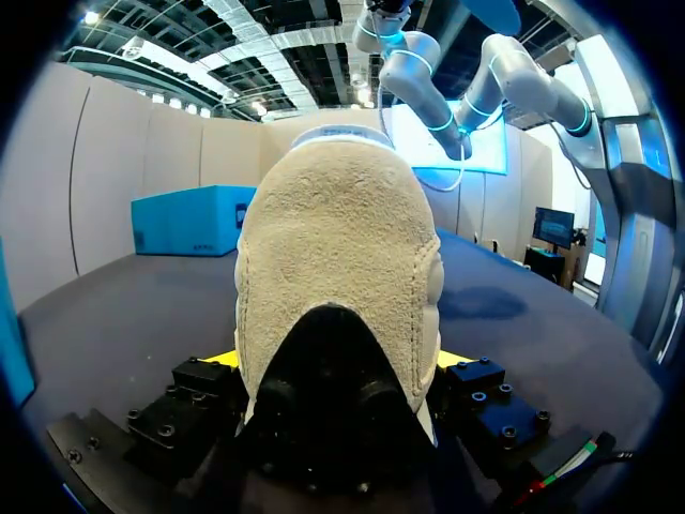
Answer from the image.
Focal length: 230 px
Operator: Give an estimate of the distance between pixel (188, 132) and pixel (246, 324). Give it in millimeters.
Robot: 2594
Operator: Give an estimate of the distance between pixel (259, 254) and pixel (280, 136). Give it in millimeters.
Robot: 2844
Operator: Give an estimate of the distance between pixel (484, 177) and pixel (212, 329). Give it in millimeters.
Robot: 2326
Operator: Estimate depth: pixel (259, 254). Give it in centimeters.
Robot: 7.4
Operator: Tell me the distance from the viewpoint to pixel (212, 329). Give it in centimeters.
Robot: 17.3
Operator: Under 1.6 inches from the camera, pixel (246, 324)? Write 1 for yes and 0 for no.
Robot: 0
